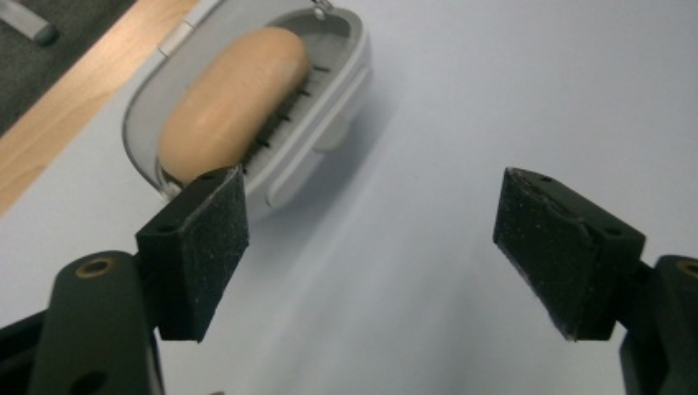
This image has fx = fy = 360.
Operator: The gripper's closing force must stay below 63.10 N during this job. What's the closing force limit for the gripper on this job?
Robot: 63.10 N
Operator: I want to know how far the tan bread roll at 229,99 is from the camera. (in inches) No need to be exact. Just the number.
Robot: 6
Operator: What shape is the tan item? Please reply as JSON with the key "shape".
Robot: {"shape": "rounded oblong"}
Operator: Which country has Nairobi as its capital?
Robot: Kenya
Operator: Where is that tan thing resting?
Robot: The tan thing is in an open grey container.
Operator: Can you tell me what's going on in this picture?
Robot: Two black gripper fingers are held apart above a pale, smooth surface. Beyond them, towards the upper left, is a light grey case holding a smooth tan object. A strip of wood and some dark flooring show in the corner.
Operator: Which is the far one, the spot at pixel 285,213 or the spot at pixel 180,171?
Robot: spot at pixel 285,213
Operator: For the log: distance between the spot at pixel 23,239 and the tan bread roll at 229,99 (inches)? No need to be exact. Just the number.
Robot: 6
